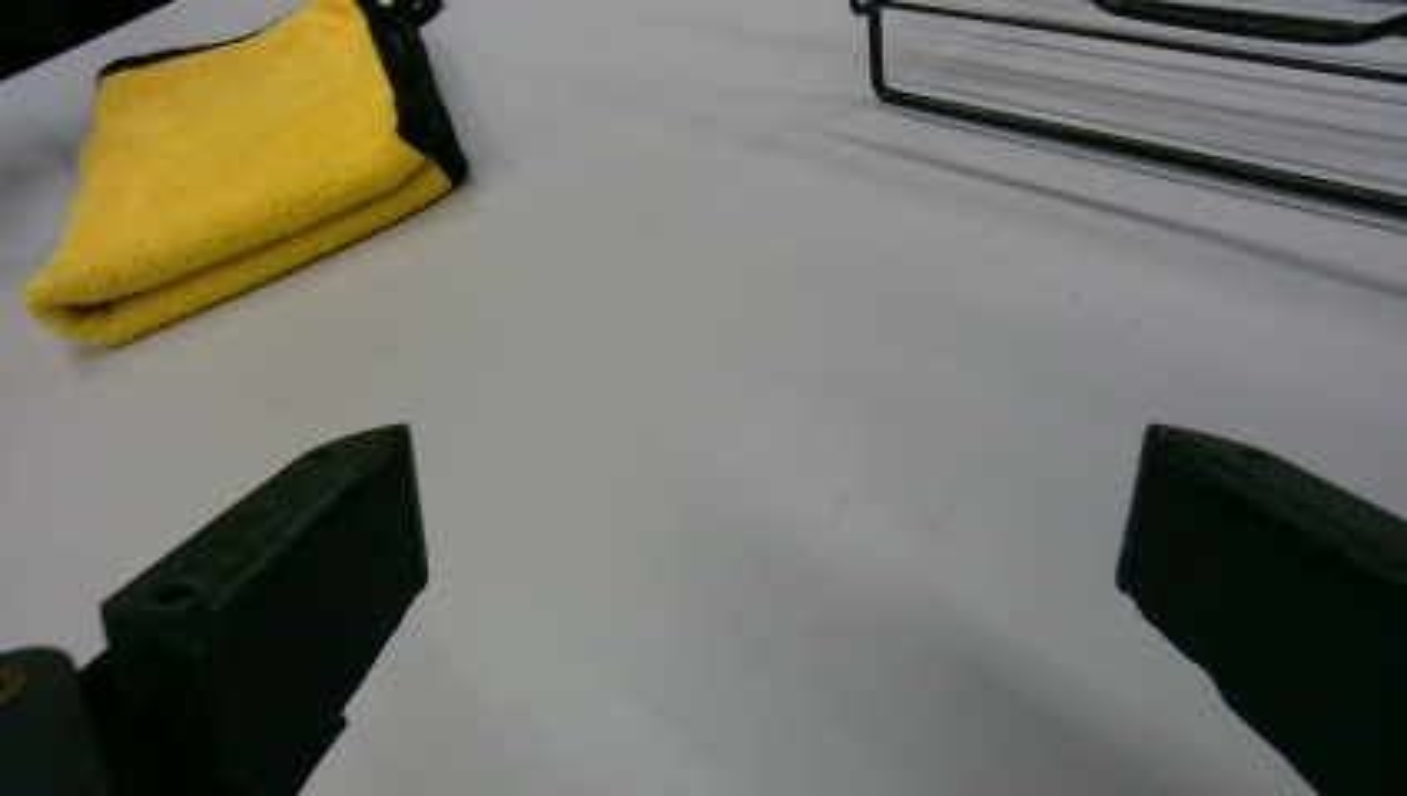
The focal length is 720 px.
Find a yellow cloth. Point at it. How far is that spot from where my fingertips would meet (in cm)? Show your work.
Where the fingertips would meet: at (759, 439), depth: about 11.2 cm
Yellow cloth: at (233, 170), depth: about 27.6 cm
Ahead = object depth - fingertip depth = 27.6 - 11.2 = 16.4 cm
Right of the fingertips: about -19.0 cm
Down from the fingertips: about -9.4 cm
Distance = sqrt(ahead^2 + right^2 + down^2) = sqrt(16.4^2 + (-19.0)^2 + (-9.4)^2) = 26.8 cm
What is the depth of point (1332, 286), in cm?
16.4
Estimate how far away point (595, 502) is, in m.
0.167
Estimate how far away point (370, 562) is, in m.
0.078
